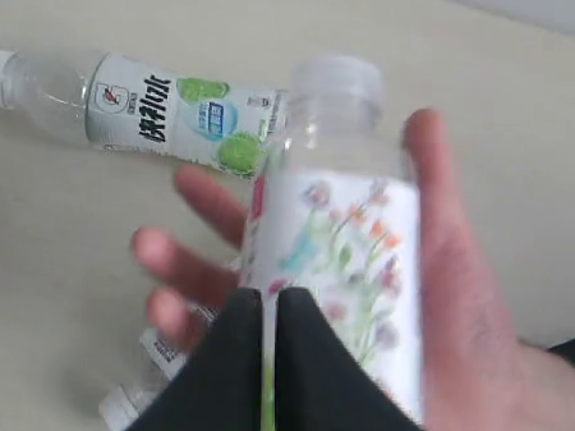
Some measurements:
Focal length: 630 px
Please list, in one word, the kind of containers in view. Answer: Bottles
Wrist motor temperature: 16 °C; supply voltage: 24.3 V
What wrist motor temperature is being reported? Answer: The wrist motor temperature is 16 °C.
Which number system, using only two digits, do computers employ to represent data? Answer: The binary system
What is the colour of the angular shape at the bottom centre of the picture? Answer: Black
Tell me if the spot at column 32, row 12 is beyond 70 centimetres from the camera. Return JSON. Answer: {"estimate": false}
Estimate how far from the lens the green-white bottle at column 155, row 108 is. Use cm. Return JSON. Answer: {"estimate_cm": 41.5}
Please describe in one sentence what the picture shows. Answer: A hand holds a bottle with a floral label above a pale surface on which other bottles are lying.
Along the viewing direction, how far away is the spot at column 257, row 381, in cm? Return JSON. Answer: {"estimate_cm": 9.8}
